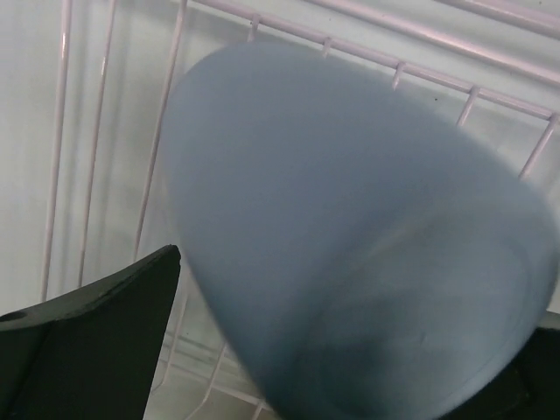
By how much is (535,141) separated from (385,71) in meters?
0.072

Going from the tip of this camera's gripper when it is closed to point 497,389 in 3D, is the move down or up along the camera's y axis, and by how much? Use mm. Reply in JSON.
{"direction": "down", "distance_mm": 19}

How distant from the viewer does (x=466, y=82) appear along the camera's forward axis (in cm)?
14.4

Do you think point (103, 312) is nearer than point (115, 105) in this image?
Yes

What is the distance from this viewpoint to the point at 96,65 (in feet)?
0.548

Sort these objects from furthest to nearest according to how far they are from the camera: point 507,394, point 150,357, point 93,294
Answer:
point 150,357 > point 93,294 > point 507,394

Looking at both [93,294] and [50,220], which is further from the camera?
[50,220]

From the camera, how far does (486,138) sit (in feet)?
0.491

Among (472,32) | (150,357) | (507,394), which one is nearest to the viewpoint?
(507,394)

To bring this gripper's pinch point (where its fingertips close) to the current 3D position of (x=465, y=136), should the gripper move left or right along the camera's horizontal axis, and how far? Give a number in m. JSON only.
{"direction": "right", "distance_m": 0.083}

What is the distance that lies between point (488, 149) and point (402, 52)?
57mm

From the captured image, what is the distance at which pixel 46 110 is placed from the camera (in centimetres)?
17.9

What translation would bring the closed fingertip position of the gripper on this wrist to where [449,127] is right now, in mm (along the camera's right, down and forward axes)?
(75, -55, 1)

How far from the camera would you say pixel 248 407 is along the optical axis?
0.227 m

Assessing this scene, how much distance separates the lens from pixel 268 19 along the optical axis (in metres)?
0.148

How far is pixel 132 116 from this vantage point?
0.173 metres

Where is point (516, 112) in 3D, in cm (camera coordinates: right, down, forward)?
(10.0, -4.3, 14.4)

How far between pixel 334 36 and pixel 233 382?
0.687ft

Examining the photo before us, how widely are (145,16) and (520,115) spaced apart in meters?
0.172

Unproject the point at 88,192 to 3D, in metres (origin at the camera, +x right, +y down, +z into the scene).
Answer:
(-0.109, -0.011, 0.190)

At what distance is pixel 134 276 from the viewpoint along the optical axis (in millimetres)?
106

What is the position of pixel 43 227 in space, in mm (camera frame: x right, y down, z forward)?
(-145, 9, 205)

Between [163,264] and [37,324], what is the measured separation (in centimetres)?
6.3

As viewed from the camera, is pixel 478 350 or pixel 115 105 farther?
pixel 115 105

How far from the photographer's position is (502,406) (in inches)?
2.77

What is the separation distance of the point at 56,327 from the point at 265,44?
0.134 meters

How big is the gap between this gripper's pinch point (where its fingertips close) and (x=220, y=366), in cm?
11.4
